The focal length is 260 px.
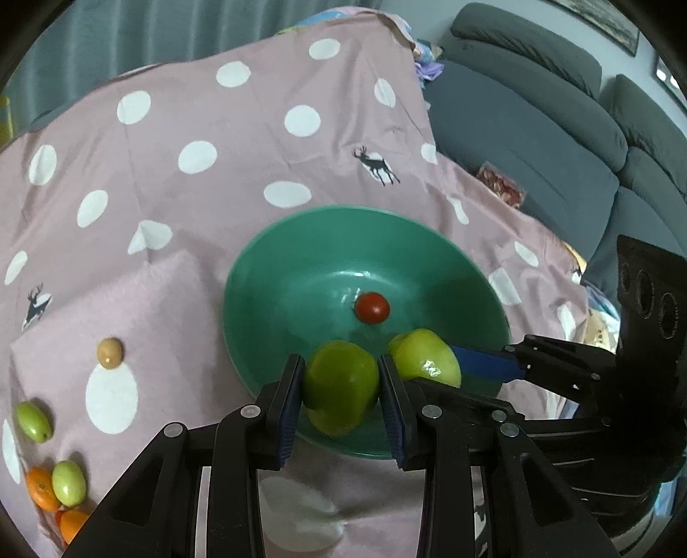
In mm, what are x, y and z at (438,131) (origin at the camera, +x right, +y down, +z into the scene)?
(237, -395, 526)

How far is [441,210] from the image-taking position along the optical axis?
430 mm

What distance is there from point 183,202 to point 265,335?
250mm

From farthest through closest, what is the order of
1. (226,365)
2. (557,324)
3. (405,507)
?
(557,324) → (226,365) → (405,507)

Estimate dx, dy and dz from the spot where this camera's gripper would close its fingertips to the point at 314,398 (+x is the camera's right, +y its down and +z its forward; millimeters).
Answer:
(-10, 7, -32)

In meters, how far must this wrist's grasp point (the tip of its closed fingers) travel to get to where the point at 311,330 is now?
0.105

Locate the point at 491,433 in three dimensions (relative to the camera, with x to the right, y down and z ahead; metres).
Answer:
(0.050, 0.047, 0.068)

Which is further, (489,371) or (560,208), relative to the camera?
(560,208)

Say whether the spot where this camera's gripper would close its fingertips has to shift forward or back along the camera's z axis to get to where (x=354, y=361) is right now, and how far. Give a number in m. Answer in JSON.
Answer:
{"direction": "back", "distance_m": 0.030}

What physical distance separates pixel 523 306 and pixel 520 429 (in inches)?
13.08

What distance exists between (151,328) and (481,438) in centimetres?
25.1

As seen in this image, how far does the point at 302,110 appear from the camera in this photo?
0.409 meters

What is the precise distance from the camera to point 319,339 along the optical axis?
0.229 meters

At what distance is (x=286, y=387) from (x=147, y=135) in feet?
1.583

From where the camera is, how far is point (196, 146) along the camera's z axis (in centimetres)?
35.2

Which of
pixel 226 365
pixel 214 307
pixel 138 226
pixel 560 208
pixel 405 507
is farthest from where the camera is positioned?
pixel 560 208

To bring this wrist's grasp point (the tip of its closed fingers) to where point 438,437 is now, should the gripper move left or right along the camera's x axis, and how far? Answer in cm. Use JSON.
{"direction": "right", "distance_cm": 2.8}

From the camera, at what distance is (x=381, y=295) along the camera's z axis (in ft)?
0.794

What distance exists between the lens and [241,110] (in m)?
0.374

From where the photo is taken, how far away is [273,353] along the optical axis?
20.0 cm

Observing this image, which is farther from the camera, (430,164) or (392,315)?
(430,164)

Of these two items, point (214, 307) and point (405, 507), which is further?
point (214, 307)

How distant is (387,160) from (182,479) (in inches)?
21.10

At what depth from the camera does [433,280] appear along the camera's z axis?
25.2 centimetres

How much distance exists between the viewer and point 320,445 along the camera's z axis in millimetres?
112

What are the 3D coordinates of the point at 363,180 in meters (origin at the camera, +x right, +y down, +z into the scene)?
(0.037, -0.191, 0.421)

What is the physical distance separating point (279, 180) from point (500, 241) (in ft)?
1.361
